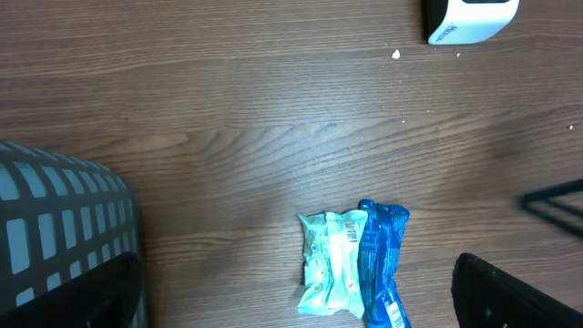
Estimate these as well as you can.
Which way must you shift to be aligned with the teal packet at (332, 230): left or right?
Right.
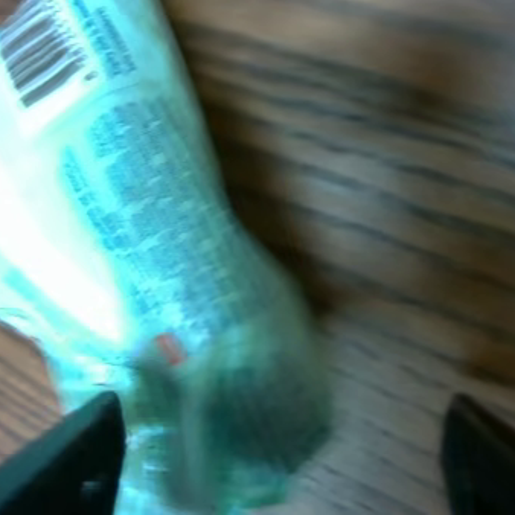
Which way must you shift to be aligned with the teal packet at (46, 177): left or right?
Left.
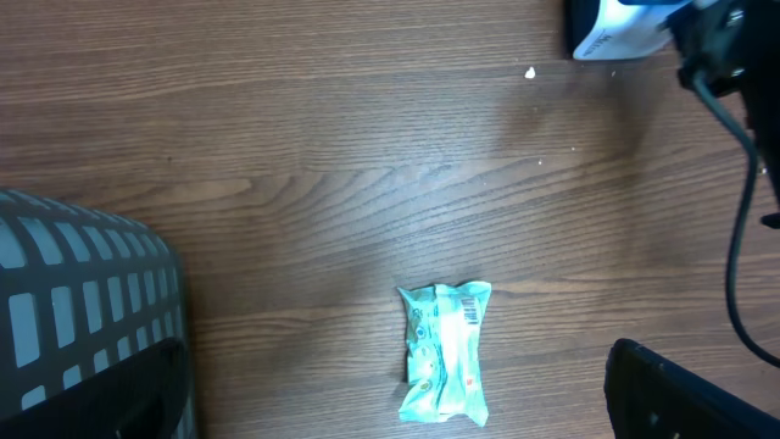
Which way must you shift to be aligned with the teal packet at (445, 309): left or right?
Right.
